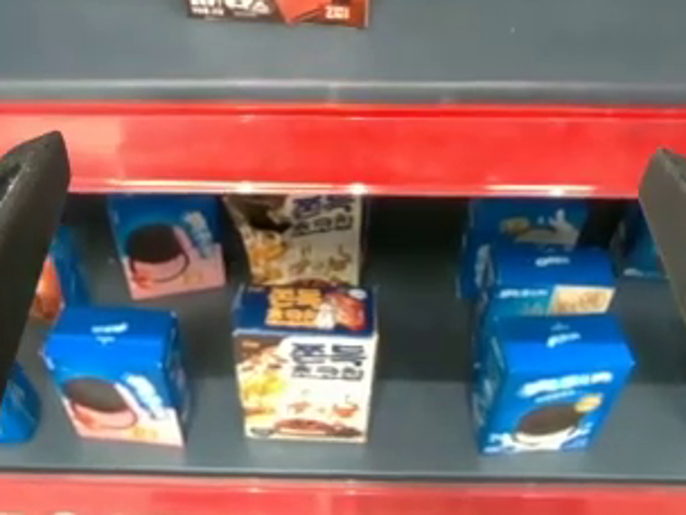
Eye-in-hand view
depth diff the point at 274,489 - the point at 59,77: 32 cm
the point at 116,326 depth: 57 cm
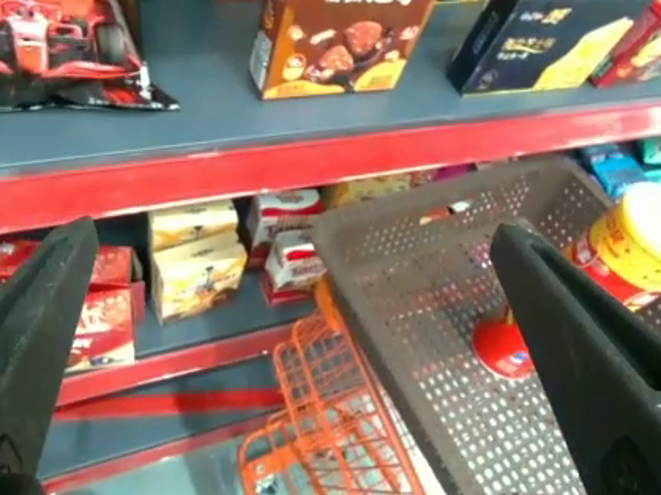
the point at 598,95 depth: 58 cm
